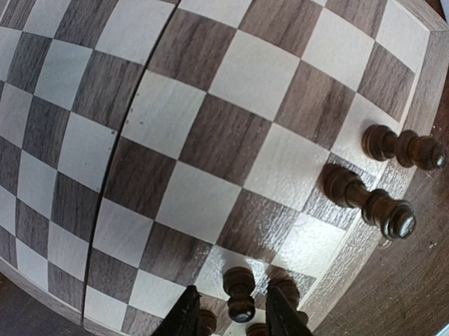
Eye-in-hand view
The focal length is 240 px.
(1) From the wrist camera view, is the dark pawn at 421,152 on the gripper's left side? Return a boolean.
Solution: false
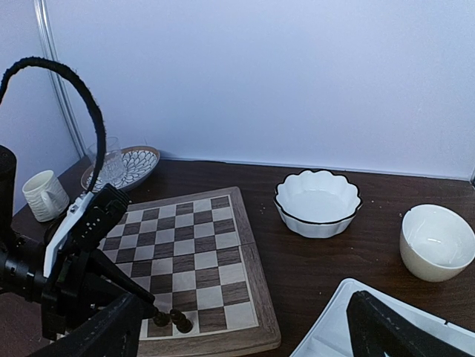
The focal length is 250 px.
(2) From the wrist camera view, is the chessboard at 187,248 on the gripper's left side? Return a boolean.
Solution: true
